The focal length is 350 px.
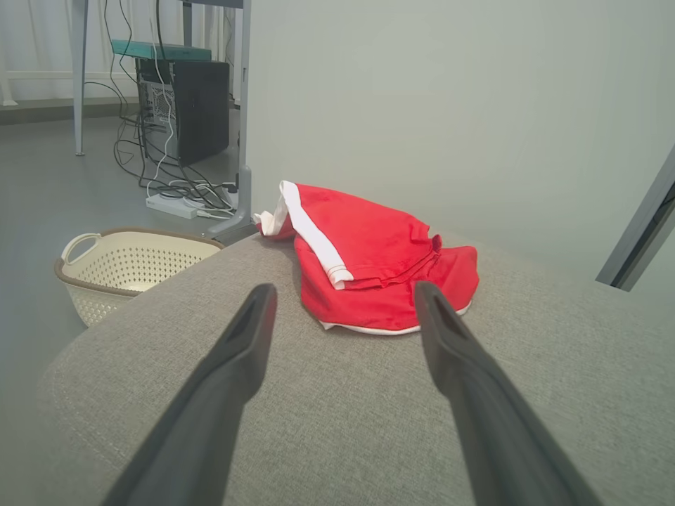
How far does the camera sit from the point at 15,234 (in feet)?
3.130

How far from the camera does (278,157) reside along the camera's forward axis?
971 millimetres

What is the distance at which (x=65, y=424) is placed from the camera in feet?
0.677

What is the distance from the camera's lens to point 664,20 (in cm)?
51.0

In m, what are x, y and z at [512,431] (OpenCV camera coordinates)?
(0.030, 0.031, 0.060)

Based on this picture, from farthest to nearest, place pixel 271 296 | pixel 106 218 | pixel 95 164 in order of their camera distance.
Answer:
1. pixel 95 164
2. pixel 106 218
3. pixel 271 296

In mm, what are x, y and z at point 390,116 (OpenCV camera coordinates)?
(119, -309, 782)

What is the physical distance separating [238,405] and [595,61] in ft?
2.555

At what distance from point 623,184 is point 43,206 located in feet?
5.024

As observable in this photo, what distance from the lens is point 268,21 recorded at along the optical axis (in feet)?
2.737

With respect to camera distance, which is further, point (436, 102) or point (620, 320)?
point (436, 102)

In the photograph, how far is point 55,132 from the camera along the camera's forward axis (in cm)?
160.8

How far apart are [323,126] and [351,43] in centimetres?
19.4

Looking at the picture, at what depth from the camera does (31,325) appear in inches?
27.93

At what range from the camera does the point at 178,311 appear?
296mm

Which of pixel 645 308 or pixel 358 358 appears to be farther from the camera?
pixel 645 308

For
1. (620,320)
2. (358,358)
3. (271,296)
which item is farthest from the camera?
(620,320)

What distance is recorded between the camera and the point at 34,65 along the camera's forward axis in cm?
148.2

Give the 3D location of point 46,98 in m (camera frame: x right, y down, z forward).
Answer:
(-1.320, -0.702, 1.561)

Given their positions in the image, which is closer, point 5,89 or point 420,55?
point 420,55

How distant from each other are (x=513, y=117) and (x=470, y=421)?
0.745 m

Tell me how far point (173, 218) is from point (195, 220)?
0.070 metres

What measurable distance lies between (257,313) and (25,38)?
2066 mm
